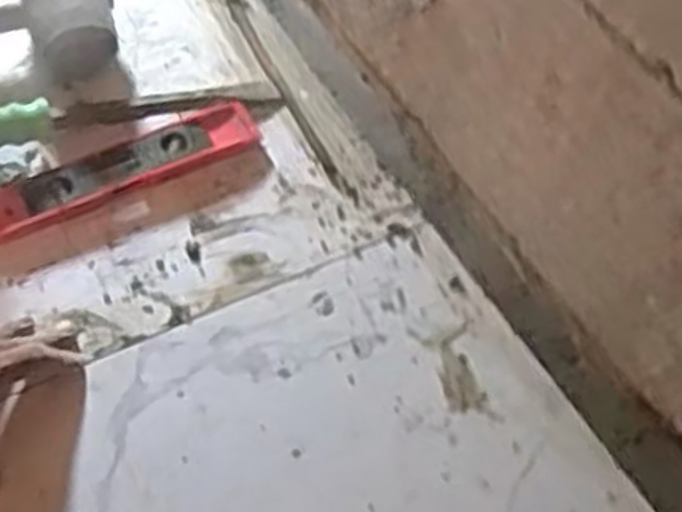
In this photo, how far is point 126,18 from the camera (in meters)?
0.873

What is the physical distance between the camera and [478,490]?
0.714 m

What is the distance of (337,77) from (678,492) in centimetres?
37.7

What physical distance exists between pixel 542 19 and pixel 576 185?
108 mm

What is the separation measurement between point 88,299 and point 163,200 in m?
0.098

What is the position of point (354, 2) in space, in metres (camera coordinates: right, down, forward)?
(0.008, -0.198, 0.848)

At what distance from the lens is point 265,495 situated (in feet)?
2.245

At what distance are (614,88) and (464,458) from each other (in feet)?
0.806

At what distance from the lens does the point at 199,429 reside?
69.8cm

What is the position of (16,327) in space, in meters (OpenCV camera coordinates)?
(-0.217, 0.050, 0.693)

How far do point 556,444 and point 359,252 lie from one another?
177 millimetres

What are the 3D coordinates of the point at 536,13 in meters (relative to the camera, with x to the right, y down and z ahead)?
(0.112, -0.147, 0.683)

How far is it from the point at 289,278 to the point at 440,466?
161mm

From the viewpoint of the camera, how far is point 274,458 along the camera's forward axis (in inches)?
27.44

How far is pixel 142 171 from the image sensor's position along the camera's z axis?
784 millimetres

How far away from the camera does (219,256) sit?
0.770 m

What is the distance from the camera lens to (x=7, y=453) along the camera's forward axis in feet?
2.191

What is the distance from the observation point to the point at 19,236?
739 millimetres
